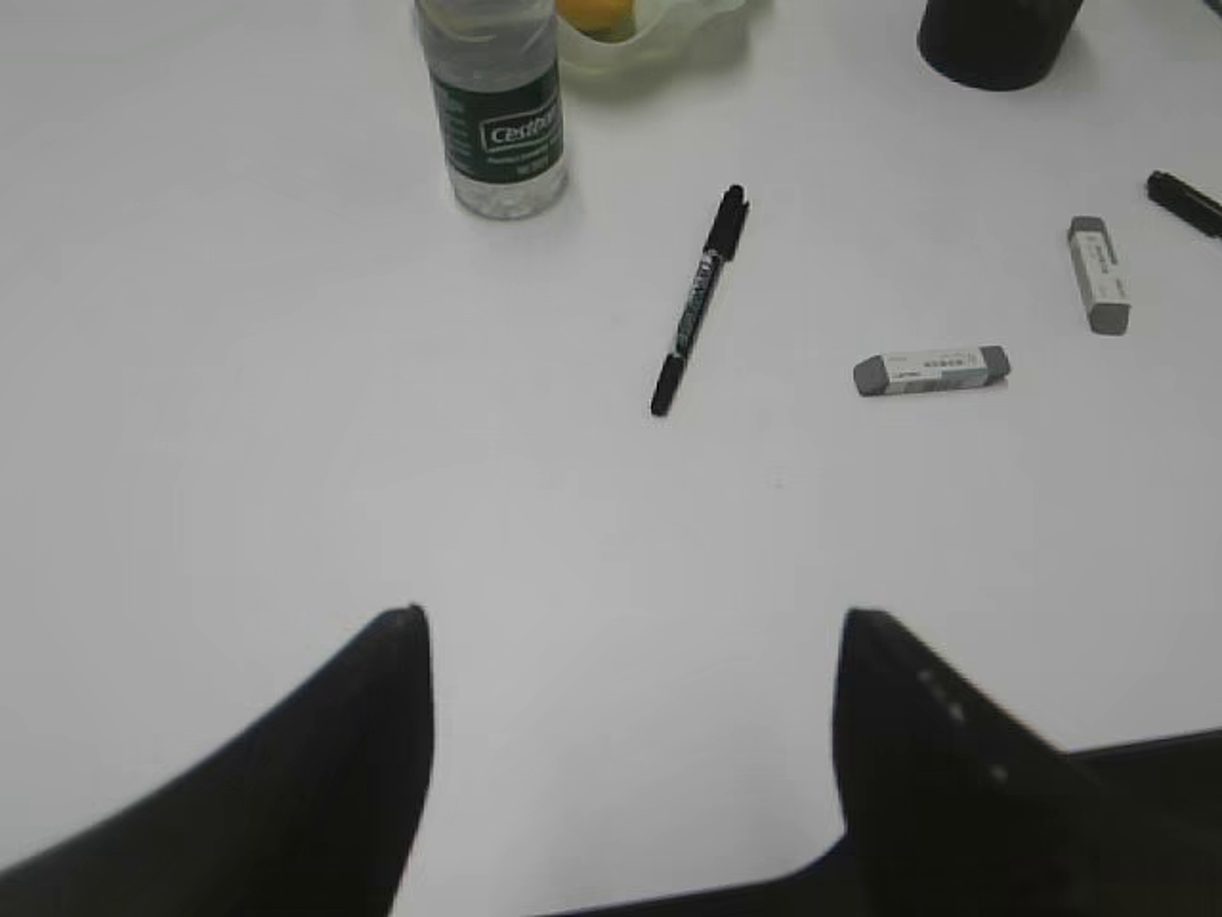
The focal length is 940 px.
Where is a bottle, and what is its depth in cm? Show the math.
Pixel: (489, 48)
Endpoints: (437, 111), (557, 103)
Apparent span = sqrt((557 - 437)^2 + (111 - 103)^2) = 120 px
Real span: about 5.4 cm
Depth = focal length * real span / apparent span = 940 * 5.4 / 120 = 42.3 cm
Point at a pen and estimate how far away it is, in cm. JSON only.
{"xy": [732, 214], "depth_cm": 46.1}
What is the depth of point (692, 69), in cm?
53.5
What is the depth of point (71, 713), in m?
0.33
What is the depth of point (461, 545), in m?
0.37
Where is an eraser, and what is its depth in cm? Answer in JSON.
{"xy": [1104, 297], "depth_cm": 43.2}
